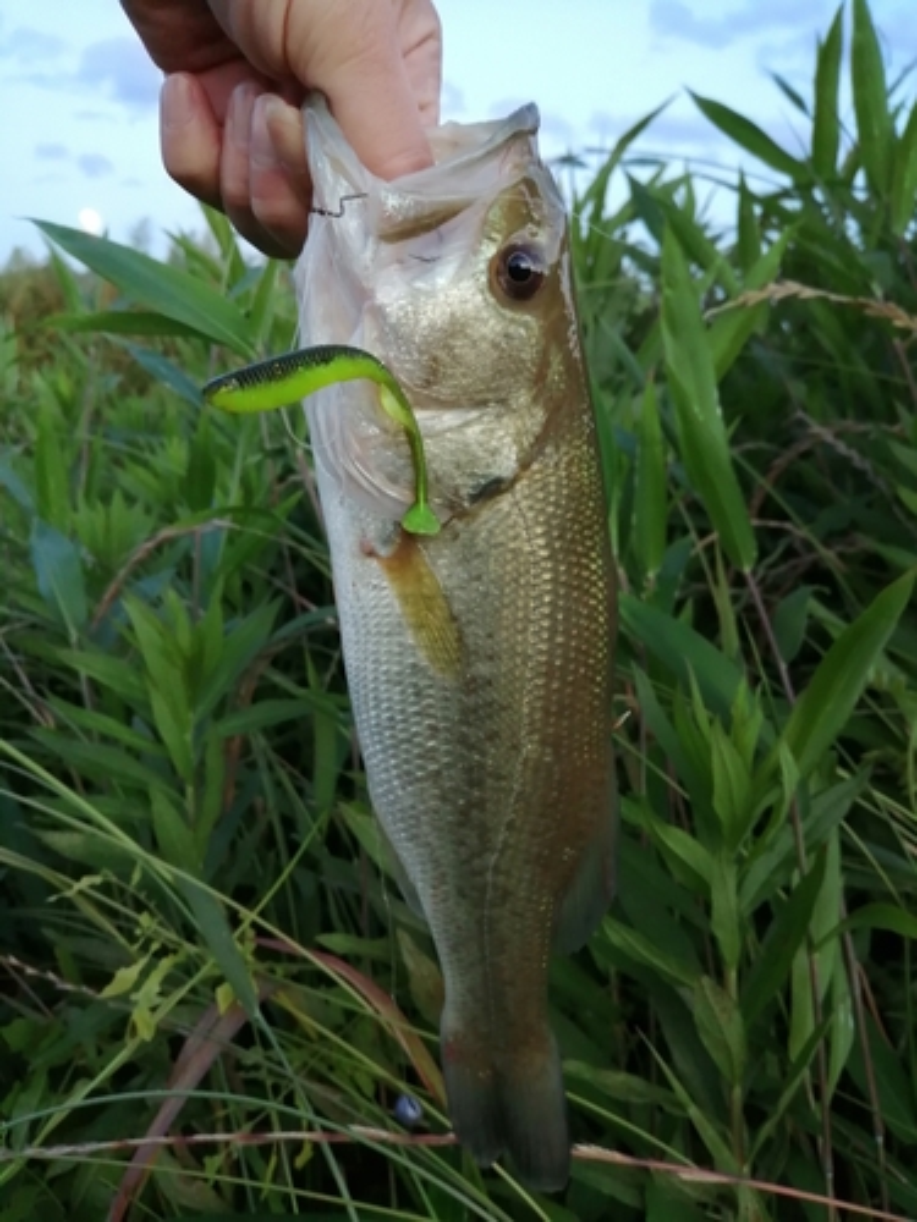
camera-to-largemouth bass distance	63.0 centimetres
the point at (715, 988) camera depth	63.5 centimetres
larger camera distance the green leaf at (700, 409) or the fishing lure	the green leaf
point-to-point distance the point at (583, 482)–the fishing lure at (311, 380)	14.1 centimetres
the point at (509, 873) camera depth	64.2 centimetres
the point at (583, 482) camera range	63.7 centimetres
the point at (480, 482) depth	63.7 centimetres
